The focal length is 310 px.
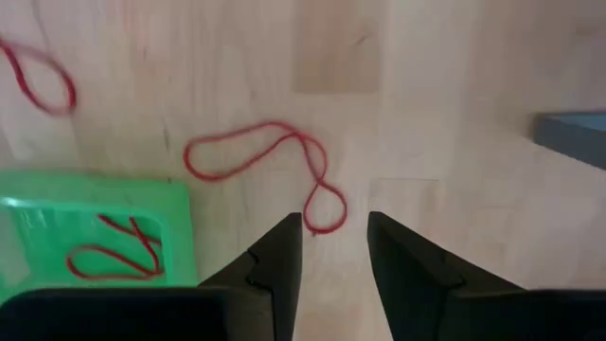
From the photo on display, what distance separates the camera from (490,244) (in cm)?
20.4

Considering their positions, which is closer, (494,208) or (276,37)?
(276,37)

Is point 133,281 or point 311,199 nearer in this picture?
point 311,199

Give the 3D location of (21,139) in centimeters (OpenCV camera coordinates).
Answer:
(-18.3, -2.1, 19.5)

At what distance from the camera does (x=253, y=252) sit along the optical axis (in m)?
0.073

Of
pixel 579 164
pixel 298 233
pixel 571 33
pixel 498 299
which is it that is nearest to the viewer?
pixel 498 299

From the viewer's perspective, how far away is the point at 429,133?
179 mm

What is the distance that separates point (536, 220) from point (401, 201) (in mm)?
88

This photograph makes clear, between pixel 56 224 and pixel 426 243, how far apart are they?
0.250 metres

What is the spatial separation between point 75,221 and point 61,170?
3.8 cm

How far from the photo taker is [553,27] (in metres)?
0.155

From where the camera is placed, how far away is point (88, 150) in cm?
19.5

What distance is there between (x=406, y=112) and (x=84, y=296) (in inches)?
6.73

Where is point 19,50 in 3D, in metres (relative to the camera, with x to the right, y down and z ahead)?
(-0.164, -0.070, 0.174)

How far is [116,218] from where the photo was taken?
211 mm

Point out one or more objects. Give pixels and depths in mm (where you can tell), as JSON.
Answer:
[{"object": "red rubber band", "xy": [321, 181]}, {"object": "green basket", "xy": [95, 236], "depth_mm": 218}]

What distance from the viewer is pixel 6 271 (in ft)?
0.690

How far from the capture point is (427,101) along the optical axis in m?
0.172
